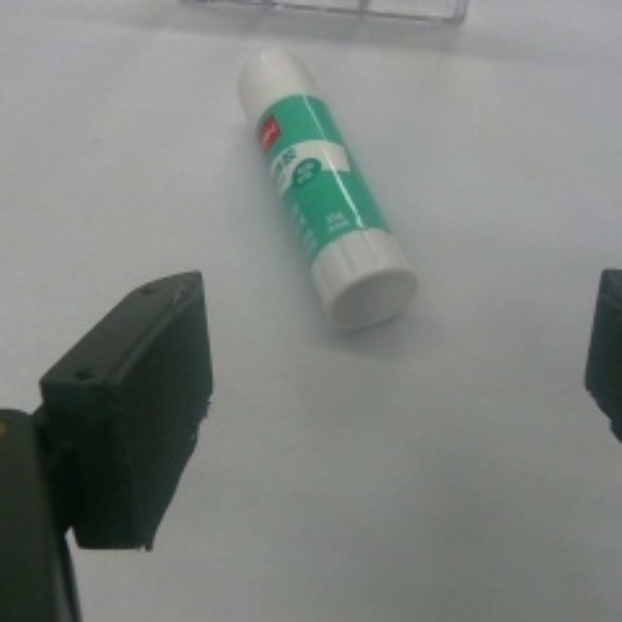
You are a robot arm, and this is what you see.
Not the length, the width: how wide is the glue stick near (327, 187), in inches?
0.9 in
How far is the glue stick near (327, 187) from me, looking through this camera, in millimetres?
154 mm
